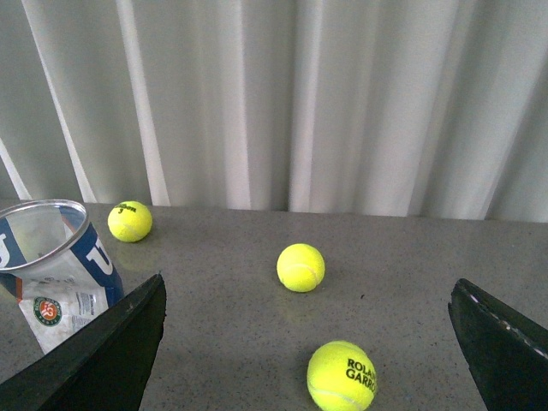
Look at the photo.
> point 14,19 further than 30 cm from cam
yes
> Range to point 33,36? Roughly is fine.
Approximately 51 cm.
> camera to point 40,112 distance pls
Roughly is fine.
It's 63 cm away.
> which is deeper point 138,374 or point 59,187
The farther one is point 59,187.
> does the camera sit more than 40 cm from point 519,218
yes
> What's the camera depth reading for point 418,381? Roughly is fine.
I'd estimate 37 cm.
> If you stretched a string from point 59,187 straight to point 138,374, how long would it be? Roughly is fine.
About 76 cm.
